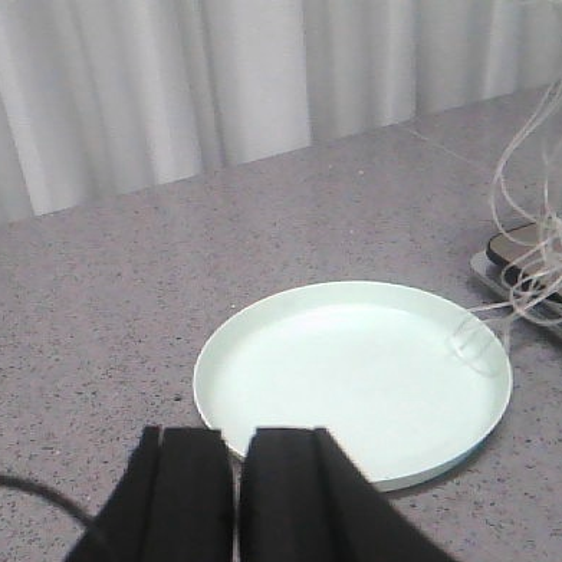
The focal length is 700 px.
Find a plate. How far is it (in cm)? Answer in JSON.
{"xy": [388, 365], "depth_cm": 44.0}
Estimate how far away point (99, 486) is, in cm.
38.9
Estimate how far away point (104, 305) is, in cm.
54.7
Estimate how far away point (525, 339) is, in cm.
44.2
